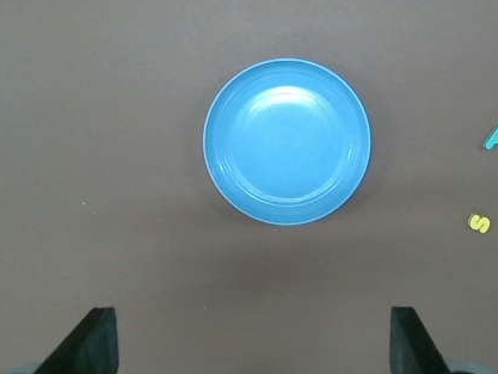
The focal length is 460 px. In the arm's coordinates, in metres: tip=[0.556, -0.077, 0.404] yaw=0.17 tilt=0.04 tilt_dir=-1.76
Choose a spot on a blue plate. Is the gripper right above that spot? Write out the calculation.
Blue plate: pixel (287, 134)
Spot straight below the gripper: (280, 152)
Error right in the image ~ 0.009 m
Error up in the image ~ 0.021 m
Image right, in the arm's axes = (cos(yaw), sin(yaw)) = (cos(0.17), sin(0.17)) = (0.986, 0.169)
Image up, in the arm's axes = (-sin(yaw), cos(yaw)) = (-0.169, 0.986)
Move = error right * image right + error up * image up = 0.009 * (0.986, 0.169) + 0.021 * (-0.169, 0.986) = (0.005, 0.022) m
Goal = tip + move = (0.556, -0.077) + (0.005, 0.022) = (0.561, -0.055) m
Distance to move = sqrt(0.005**2 + 0.022**2) = 0.023 m
Lined up (within 0.02 m)? 0.023 >= 0.02, so no
